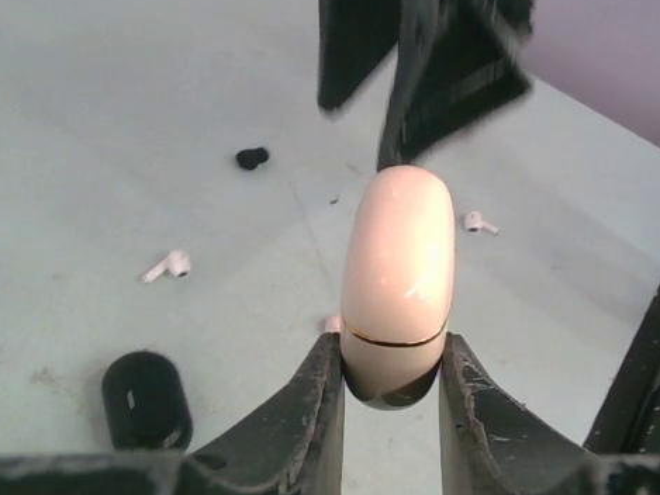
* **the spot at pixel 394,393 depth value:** 12.1 cm
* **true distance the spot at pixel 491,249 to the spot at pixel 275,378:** 21.3 cm
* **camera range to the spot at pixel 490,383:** 10.6 cm
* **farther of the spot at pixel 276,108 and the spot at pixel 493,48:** The spot at pixel 276,108
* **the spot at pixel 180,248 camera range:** 42.6 cm
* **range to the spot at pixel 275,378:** 36.6 cm
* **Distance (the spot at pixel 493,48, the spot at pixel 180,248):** 25.9 cm
